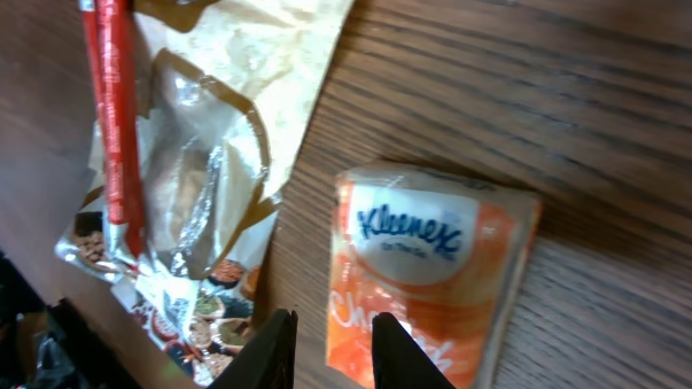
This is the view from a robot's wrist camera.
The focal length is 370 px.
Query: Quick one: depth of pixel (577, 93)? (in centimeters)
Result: 9.1
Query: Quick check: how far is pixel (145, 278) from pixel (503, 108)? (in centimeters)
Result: 17.7
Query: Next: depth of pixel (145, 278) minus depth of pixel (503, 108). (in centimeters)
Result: 8.1
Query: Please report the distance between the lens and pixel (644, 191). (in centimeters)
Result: 8.9
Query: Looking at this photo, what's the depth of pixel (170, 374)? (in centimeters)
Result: 28.4
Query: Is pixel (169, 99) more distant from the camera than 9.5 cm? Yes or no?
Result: Yes.
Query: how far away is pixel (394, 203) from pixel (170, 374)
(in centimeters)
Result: 27.5
